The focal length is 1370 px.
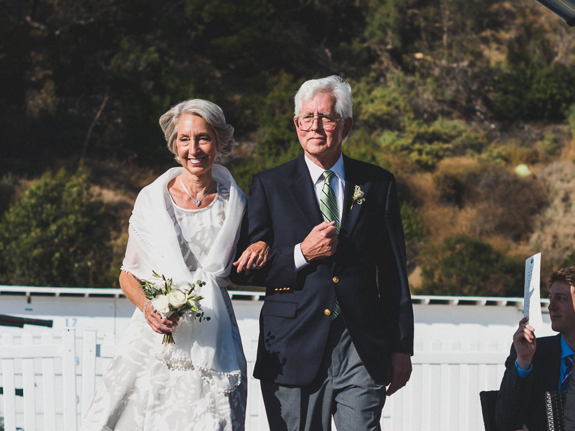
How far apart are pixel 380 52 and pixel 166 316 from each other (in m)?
42.5

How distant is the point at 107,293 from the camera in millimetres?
26990

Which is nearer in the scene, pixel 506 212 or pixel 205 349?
pixel 205 349

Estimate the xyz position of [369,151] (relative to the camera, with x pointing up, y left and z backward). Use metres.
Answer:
(1.84, -2.39, -40.02)

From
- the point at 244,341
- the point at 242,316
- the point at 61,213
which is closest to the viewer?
the point at 244,341

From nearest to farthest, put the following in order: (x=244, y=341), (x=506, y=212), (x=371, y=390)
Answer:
(x=371, y=390) < (x=244, y=341) < (x=506, y=212)

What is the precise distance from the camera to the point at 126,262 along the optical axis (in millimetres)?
6048

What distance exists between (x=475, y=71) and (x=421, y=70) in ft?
6.05

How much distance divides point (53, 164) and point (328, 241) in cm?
3764

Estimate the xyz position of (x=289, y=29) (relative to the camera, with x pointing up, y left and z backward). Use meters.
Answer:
(6.40, -0.06, -47.82)

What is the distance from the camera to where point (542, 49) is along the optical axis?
47403 millimetres

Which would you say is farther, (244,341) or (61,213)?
(61,213)

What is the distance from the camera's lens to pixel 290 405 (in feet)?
18.7

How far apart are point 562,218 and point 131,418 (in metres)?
34.4

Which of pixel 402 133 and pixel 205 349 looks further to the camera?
pixel 402 133

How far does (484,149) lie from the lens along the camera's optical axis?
141 ft

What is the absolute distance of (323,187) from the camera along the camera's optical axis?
229 inches

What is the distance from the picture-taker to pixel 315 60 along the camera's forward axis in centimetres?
4796

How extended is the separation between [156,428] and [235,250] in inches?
32.4

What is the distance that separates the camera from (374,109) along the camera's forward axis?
144ft

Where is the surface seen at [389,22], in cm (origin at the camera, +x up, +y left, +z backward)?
(659, -348, -4745)

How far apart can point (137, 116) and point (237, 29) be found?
20.2 ft

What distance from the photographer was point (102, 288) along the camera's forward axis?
2885 cm
